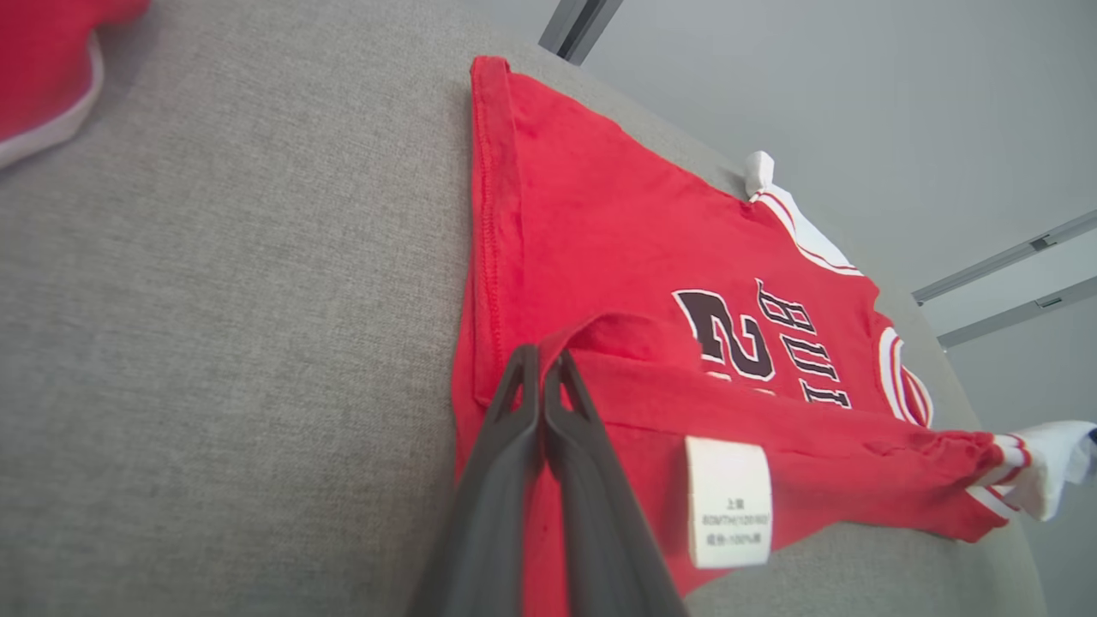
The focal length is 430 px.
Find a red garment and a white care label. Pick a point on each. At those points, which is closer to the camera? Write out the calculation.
Red garment: at (619, 251), depth ≈ 21.8 cm
White care label: at (729, 468), depth ≈ 11.5 cm
Depths: 11.5 < 21.8
Closer: white care label
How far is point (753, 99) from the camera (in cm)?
63.7
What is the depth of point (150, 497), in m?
0.10
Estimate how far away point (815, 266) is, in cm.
34.8
